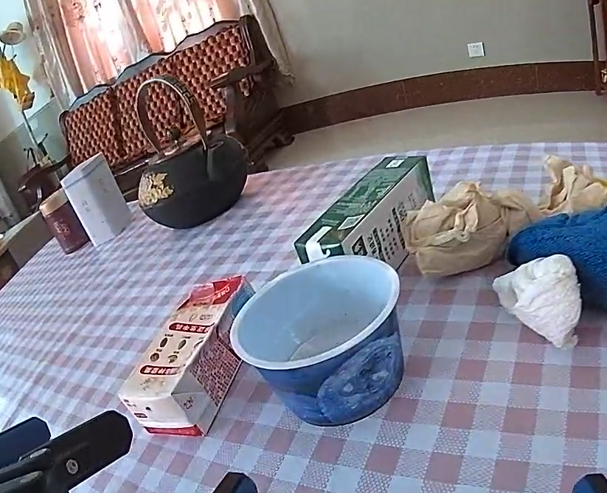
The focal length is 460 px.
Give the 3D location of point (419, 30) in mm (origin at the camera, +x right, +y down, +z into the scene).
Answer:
(569, -1265, 2338)

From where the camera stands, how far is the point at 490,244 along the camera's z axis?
264 millimetres

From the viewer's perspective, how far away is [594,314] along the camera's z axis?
8.22 inches

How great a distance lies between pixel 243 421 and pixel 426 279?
14.8cm

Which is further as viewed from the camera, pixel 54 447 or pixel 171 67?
pixel 171 67

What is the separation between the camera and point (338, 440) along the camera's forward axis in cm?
20.4

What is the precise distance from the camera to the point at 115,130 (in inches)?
111.68

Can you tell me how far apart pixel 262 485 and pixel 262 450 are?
2.2 cm

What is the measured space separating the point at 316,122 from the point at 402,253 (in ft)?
8.454

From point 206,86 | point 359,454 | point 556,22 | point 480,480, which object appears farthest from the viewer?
point 206,86

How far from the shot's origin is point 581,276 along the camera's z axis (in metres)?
0.194

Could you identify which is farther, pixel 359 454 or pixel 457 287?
pixel 457 287

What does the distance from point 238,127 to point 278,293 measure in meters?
2.023

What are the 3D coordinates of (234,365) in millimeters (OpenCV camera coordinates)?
(-46, 73, 280)

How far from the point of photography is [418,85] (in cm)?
249.9

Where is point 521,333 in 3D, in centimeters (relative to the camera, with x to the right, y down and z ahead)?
(11.6, 4.4, 21.9)

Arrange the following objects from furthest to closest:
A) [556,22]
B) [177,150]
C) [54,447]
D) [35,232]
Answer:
1. [556,22]
2. [35,232]
3. [177,150]
4. [54,447]

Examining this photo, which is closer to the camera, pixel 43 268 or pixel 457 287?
pixel 457 287

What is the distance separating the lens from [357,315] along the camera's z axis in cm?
25.4

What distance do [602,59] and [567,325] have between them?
250.0cm

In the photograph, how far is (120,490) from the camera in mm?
229

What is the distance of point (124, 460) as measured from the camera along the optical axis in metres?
0.251

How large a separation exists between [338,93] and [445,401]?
264.6cm
